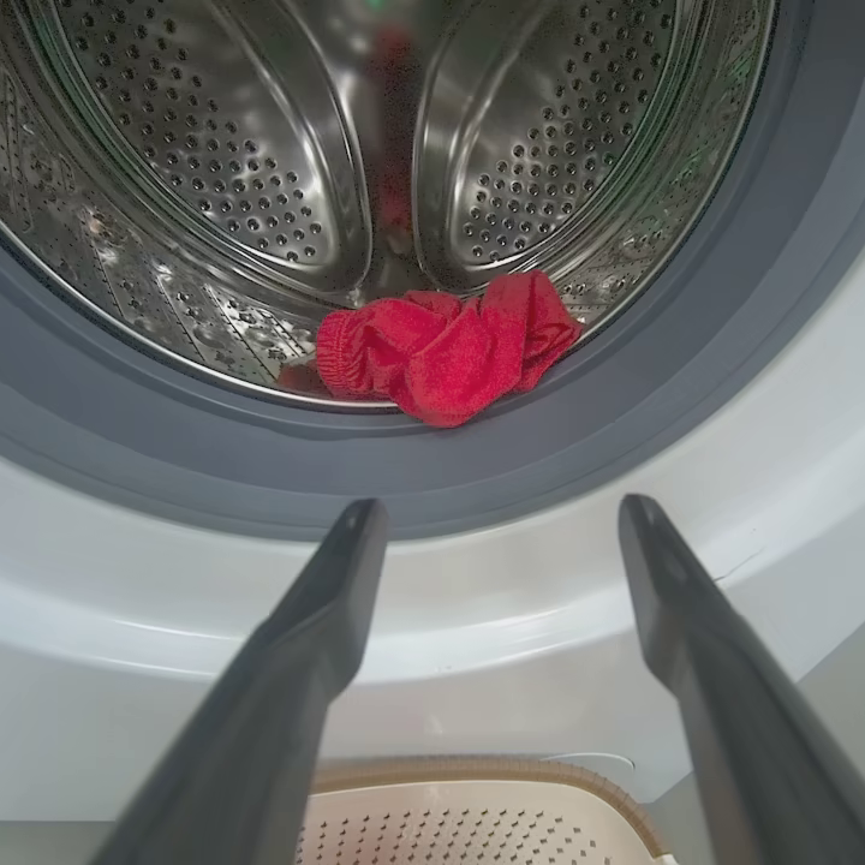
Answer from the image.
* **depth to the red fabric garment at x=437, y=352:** 24.0 cm.
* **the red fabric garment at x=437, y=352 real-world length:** 11.9 cm.
